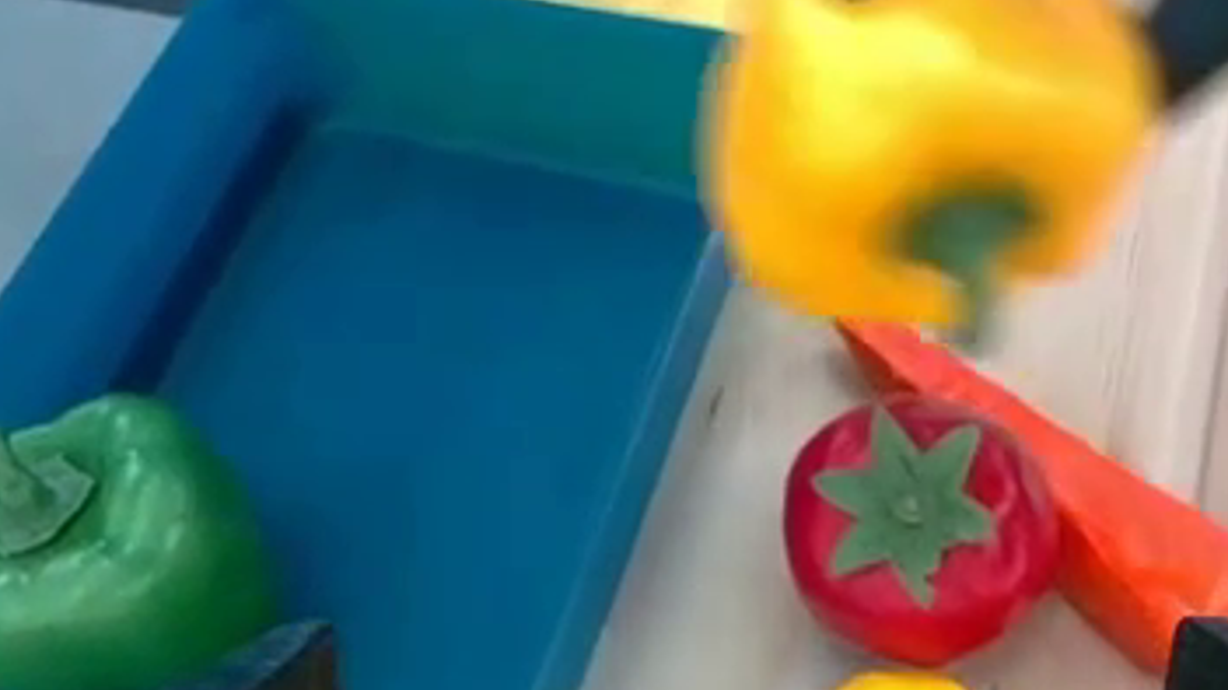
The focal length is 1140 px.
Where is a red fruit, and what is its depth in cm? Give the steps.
Pixel: (914, 520)
Endpoints: (820, 432), (1010, 623)
Size in pixels = √((1010 − 820)² + (623 − 432)²) = 269 px
Real size ≈ 6.5 cm
Distance = focal length × real size ÷ size in pixels = 1140 × 6.5 ÷ 269 = 27.5 cm
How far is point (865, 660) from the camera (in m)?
0.31
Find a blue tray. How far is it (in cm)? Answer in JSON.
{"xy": [372, 253], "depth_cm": 38.9}
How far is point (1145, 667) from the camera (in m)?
0.30
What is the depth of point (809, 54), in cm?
17.7
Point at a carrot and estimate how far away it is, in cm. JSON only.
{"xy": [1156, 569], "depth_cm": 28.6}
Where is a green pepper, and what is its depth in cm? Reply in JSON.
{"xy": [99, 579], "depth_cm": 26.1}
